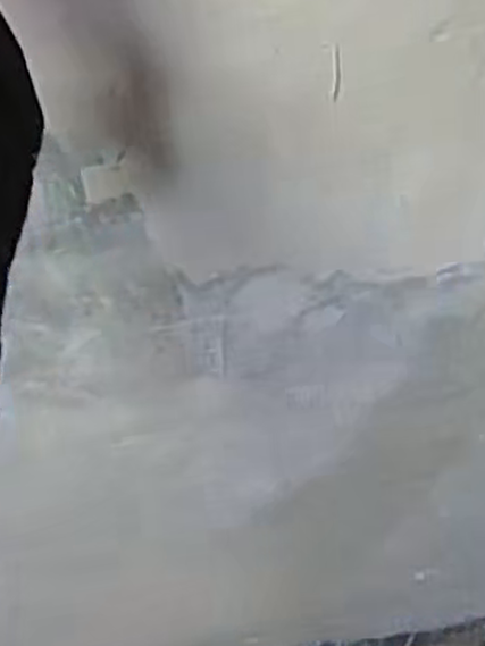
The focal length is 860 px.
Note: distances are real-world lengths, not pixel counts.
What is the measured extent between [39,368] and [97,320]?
5.4 centimetres

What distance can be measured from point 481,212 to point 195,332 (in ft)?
0.57

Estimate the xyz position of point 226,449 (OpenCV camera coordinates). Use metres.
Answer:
(-0.011, 0.091, 0.615)

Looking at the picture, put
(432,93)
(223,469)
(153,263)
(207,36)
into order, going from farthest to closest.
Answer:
(223,469), (153,263), (432,93), (207,36)

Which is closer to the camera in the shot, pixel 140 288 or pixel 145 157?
pixel 145 157

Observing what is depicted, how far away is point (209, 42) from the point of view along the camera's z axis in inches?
14.34

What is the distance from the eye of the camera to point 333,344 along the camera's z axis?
53.6 centimetres

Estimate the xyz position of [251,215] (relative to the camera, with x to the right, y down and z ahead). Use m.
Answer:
(0.005, -0.054, 0.442)

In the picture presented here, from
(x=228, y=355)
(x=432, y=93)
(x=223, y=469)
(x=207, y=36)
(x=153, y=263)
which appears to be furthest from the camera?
(x=223, y=469)

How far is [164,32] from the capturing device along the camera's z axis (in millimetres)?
356

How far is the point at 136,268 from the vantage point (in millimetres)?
453

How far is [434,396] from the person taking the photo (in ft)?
1.96

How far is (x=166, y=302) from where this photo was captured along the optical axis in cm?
47.7

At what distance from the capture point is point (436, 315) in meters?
0.53

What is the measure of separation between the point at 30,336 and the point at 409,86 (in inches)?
9.41

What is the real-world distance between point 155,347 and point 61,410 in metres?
0.08

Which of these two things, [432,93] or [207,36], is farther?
[432,93]

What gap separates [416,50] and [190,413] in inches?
11.12

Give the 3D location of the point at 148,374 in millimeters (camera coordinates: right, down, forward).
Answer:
(-57, 32, 525)

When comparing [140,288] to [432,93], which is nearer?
[432,93]

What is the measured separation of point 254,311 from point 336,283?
1.96 inches

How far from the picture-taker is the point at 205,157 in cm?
40.8

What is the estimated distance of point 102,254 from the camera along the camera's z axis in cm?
44.4
